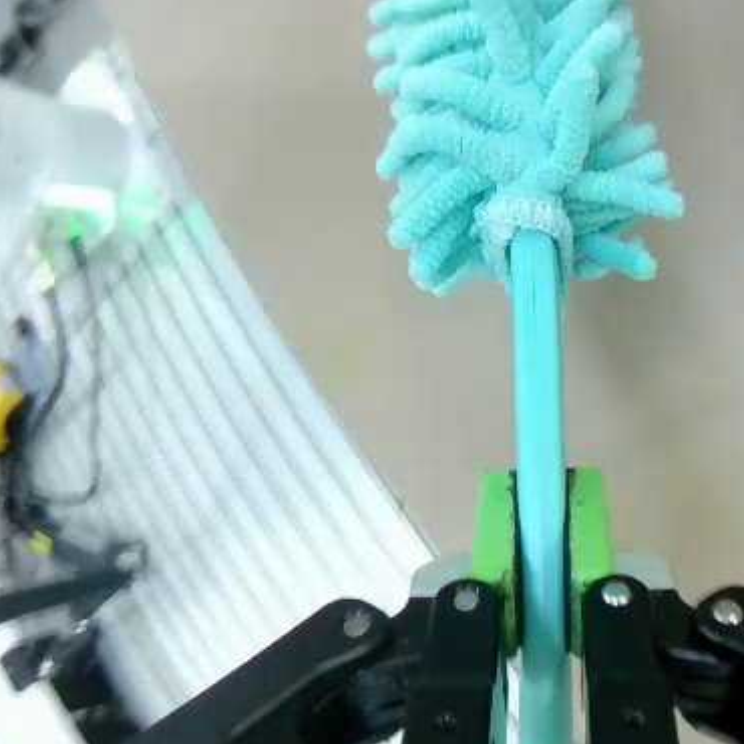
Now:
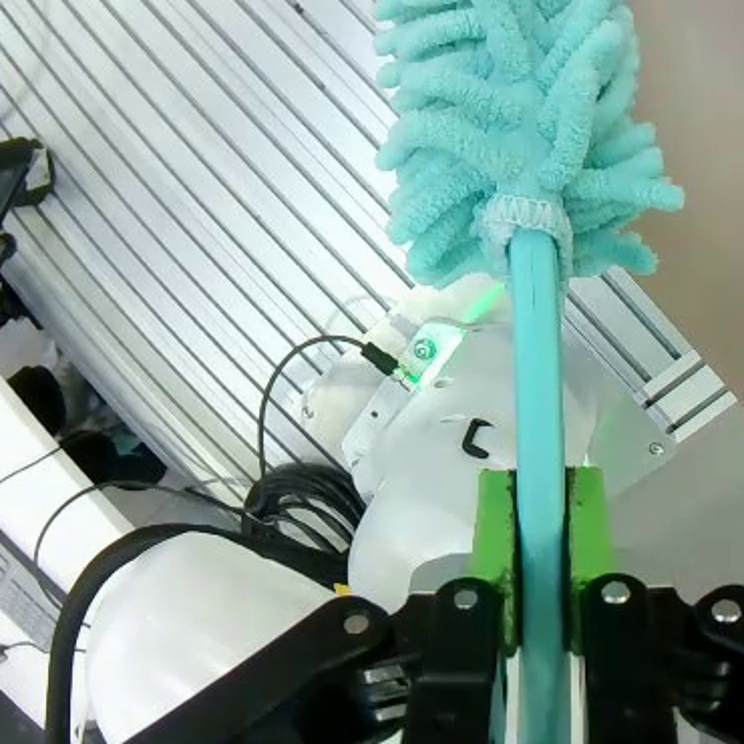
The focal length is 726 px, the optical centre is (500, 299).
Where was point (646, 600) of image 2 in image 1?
on the gripper
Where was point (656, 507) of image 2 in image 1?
out of view
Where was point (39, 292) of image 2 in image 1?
[116, 654]
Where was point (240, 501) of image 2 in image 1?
out of view
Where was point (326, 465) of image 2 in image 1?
out of view
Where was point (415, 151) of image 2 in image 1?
moved
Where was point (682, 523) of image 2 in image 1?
out of view
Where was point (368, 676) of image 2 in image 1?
on the gripper
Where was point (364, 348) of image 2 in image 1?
out of view
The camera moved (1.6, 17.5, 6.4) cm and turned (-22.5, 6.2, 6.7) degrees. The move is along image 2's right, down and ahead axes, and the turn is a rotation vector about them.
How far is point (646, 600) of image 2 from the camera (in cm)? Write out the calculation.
Same point in image 1: it moves with the camera, so can't triangulate
Depth by eye ~ 10.1 cm
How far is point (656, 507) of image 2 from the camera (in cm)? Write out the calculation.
Same point in image 1: out of view, so can't triangulate
Depth by eye ~ 142.5 cm
